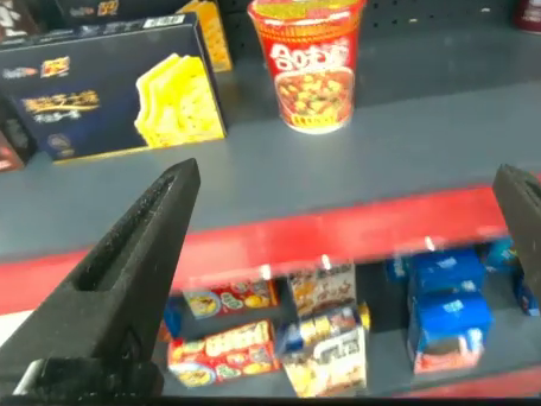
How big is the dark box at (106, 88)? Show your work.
Physical size ≈ 15.9 cm
Endpoints: (12, 101), (212, 75)
Size in pixels = √((212 - 12)² + (101 - 75)²) = 202 px
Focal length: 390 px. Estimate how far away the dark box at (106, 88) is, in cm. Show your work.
Distance = focal length · physical size / size in pixels = 390 · 15.9 / 202 = 30.7 cm
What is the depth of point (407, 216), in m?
0.287
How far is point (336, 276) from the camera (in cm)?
59.7
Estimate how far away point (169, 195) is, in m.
0.104
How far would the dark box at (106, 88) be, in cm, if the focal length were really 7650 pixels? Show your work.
Distance = focal length · physical size / size in pixels = 7650 · 15.9 / 202 = 602.2 cm
